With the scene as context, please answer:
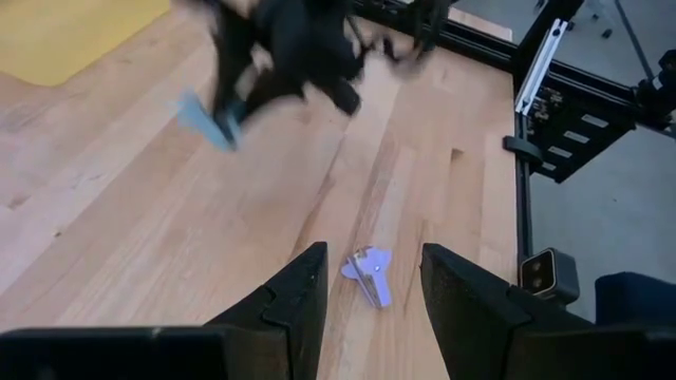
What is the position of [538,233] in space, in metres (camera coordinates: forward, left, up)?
(0.404, -0.235, -0.048)

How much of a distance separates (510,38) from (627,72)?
9.222 feet

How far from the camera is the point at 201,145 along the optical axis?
37.2 cm

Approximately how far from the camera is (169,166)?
1.143 ft

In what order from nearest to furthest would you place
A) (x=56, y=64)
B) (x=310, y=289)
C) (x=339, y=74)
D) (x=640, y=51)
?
1. (x=310, y=289)
2. (x=339, y=74)
3. (x=56, y=64)
4. (x=640, y=51)

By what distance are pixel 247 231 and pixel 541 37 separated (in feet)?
1.785

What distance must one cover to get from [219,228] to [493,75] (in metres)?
0.518

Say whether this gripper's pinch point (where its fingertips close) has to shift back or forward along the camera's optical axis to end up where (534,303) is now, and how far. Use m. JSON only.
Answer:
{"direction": "back", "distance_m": 0.043}

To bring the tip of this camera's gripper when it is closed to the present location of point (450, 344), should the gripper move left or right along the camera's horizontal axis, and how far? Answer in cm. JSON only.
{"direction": "right", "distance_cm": 1.7}

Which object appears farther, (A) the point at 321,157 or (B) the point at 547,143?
(B) the point at 547,143

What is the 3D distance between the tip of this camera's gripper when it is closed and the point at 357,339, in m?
0.207

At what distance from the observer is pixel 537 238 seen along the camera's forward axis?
0.401m

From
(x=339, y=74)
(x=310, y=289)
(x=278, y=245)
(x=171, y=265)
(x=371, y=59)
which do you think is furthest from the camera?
(x=371, y=59)

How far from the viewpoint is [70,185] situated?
31.4cm

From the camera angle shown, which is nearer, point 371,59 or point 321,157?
point 321,157

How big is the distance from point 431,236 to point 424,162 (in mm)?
107

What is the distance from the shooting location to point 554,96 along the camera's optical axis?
61.4 centimetres

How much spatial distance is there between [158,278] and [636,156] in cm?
263.8

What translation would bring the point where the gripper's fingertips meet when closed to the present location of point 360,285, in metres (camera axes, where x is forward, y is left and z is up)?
(0.207, -0.008, -0.066)

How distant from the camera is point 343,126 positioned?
1.428 feet

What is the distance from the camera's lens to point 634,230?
1668mm

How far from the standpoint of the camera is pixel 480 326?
70mm

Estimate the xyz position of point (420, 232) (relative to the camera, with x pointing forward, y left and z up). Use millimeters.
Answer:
(366, -86, -42)

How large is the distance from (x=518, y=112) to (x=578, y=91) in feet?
0.499

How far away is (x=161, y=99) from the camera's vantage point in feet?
1.301

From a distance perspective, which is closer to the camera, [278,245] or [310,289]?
[310,289]

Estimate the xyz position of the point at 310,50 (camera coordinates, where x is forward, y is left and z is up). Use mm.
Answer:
(217, 19, 91)
